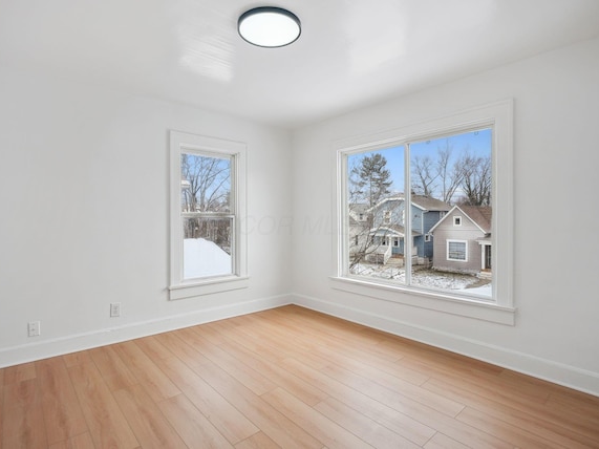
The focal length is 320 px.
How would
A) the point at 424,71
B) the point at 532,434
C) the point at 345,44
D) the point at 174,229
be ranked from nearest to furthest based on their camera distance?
the point at 532,434, the point at 345,44, the point at 424,71, the point at 174,229

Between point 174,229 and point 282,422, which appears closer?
point 282,422

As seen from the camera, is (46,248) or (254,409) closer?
(254,409)

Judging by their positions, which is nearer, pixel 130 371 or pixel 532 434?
pixel 532 434

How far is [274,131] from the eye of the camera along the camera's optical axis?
15.2ft

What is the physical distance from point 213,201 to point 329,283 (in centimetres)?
188

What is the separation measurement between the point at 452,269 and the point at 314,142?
2.42m

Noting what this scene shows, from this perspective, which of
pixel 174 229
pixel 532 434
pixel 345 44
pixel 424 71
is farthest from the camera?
pixel 174 229

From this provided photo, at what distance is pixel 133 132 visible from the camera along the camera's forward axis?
333cm

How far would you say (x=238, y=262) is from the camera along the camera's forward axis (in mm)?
4261

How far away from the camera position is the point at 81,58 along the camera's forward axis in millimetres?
2550

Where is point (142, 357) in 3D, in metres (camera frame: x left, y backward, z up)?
(1.46, -2.87, -1.22)

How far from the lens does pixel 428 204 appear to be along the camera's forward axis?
136 inches

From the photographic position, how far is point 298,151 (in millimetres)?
4730

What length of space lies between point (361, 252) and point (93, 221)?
304 centimetres

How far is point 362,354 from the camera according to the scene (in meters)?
3.03

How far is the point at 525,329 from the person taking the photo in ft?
8.87

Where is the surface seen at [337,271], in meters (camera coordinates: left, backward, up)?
(-0.49, -4.21, -0.61)

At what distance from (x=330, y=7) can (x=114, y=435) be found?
2920 mm

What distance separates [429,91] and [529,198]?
4.57 feet

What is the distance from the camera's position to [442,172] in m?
3.33

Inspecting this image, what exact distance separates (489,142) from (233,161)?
292cm

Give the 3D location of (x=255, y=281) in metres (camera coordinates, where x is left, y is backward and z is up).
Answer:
(0.62, -4.42, -0.80)
